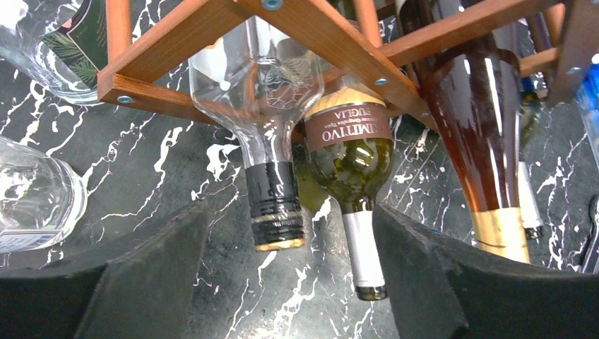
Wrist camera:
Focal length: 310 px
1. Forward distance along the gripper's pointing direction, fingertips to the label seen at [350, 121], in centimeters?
9.4
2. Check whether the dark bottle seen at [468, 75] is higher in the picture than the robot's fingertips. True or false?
true
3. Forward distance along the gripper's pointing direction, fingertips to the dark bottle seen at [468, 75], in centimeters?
9.4
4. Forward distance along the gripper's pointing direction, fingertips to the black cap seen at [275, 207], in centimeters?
0.8
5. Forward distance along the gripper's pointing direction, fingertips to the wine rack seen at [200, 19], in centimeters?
4.8
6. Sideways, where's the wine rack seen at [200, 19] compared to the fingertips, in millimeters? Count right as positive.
-37
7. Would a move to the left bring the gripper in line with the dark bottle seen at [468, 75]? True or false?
false
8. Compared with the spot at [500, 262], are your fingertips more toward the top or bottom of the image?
top
